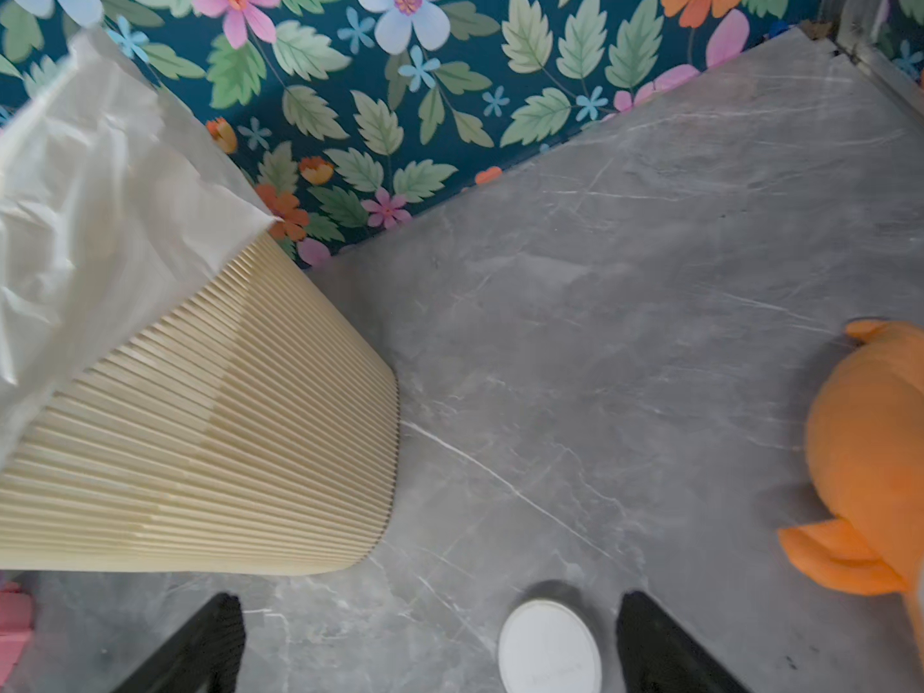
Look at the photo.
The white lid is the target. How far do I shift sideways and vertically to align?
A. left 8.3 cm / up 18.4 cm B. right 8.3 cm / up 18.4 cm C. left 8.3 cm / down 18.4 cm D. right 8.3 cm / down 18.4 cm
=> D
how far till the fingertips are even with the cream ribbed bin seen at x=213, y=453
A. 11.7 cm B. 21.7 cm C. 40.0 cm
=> A
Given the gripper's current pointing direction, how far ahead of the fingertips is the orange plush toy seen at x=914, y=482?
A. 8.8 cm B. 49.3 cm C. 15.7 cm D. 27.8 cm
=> A
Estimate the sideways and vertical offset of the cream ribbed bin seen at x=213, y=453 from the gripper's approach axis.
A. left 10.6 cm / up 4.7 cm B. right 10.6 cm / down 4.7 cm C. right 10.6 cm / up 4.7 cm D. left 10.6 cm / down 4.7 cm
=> D
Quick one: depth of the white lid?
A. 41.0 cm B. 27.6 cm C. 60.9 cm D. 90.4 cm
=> B
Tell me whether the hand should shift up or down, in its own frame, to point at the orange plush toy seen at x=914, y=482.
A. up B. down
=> B
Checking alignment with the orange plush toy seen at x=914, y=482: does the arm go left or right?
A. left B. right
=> B
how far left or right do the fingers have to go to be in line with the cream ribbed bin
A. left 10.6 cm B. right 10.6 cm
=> A
